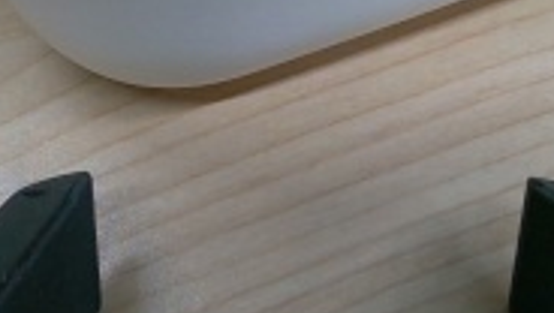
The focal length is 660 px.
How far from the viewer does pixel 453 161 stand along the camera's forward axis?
126 millimetres

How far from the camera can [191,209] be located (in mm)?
118

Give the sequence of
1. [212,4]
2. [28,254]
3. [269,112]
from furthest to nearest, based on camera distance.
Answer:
[269,112] → [212,4] → [28,254]

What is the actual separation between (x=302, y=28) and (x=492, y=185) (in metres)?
0.046

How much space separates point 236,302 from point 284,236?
0.015 meters

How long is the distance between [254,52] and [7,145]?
5.1 centimetres

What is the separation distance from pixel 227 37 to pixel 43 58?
0.152 feet

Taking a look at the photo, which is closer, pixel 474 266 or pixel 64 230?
pixel 64 230

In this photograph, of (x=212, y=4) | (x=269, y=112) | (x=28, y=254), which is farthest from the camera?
(x=269, y=112)

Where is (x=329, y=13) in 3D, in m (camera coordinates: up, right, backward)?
(0.025, 0.009, -0.115)

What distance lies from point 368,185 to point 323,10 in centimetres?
3.3

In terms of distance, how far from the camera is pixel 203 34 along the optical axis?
0.351 feet

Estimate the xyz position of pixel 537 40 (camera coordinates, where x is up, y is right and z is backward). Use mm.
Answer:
(24, 55, -142)

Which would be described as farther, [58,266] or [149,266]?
[149,266]

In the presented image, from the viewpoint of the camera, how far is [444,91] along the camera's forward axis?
5.27 inches

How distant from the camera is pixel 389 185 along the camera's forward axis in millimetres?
122

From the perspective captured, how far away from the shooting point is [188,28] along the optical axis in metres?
0.106

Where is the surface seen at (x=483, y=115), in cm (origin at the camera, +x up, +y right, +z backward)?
(0.8, 4.0, -13.1)

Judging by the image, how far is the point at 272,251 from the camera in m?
0.114

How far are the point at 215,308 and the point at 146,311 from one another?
1.2cm

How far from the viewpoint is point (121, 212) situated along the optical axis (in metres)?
0.117

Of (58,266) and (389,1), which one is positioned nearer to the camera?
(58,266)

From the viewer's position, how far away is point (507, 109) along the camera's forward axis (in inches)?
5.21
